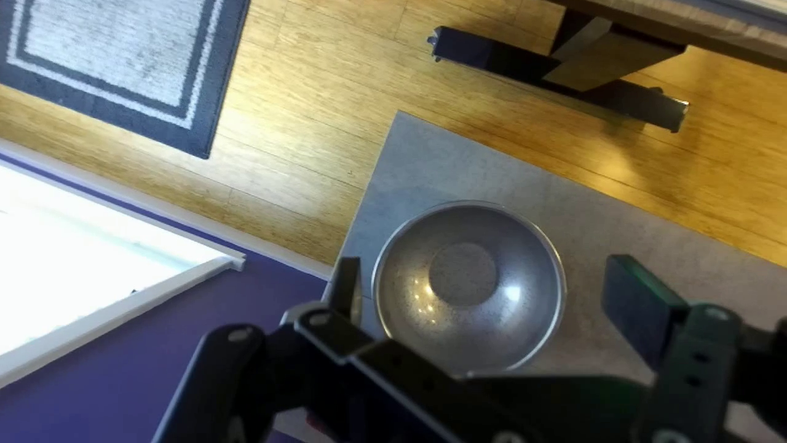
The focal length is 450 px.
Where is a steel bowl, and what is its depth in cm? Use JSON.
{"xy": [468, 277], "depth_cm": 53.6}
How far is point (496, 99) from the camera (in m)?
1.291
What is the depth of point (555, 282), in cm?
46.1
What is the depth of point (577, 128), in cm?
128.2
